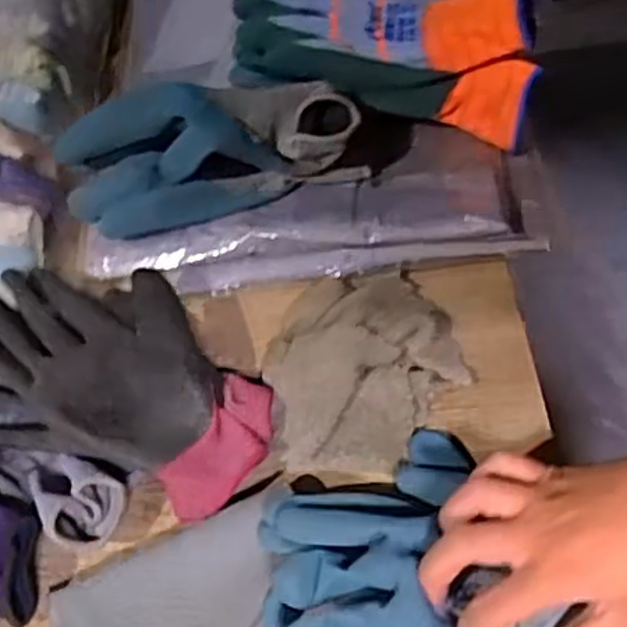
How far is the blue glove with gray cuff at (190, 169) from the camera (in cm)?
57.3
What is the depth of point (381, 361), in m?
0.531
